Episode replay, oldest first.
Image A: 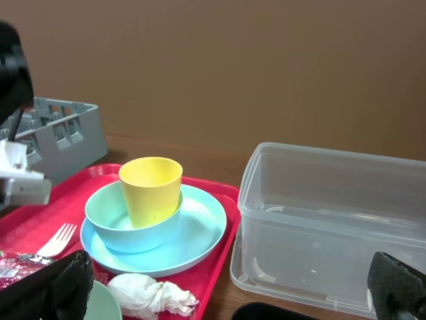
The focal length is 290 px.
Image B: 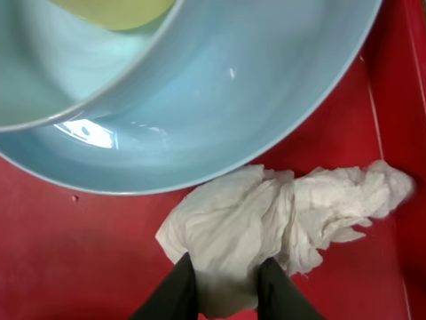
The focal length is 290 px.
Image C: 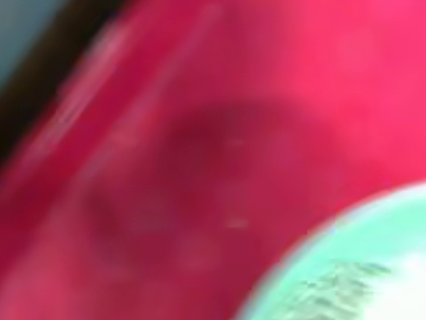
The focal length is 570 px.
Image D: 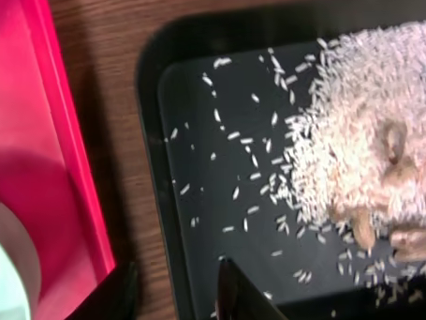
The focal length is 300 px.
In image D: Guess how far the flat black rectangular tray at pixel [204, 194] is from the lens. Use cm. Roughly 17.2 cm
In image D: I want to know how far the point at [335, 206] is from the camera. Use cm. Roughly 18.6 cm
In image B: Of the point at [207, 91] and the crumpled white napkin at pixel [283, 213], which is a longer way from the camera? The point at [207, 91]
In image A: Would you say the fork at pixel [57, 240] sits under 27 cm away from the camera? No
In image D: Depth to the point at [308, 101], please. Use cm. Roughly 17.8 cm
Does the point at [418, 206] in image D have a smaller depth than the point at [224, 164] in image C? No
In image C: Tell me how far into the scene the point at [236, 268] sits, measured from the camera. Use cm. Roughly 15.9 cm
